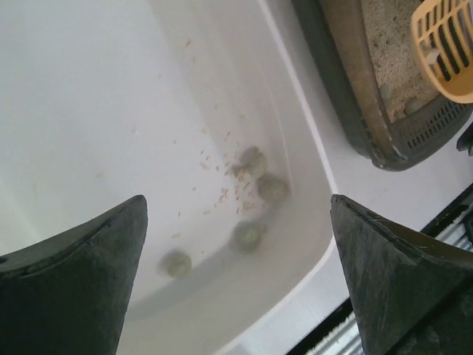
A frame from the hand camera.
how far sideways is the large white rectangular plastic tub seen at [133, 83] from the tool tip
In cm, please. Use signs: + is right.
-12.1
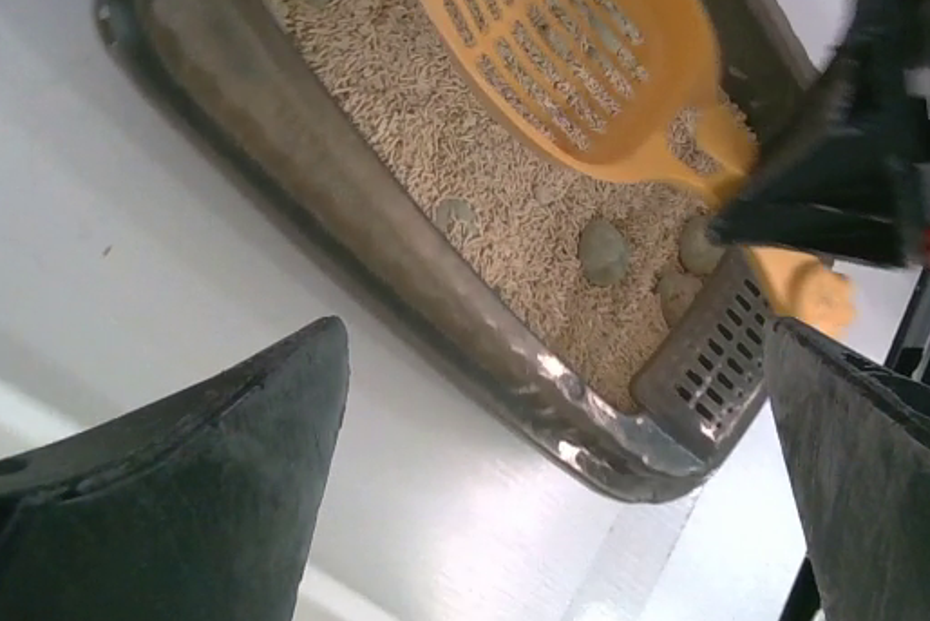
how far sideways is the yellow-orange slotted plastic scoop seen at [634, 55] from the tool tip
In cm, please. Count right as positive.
+3.1
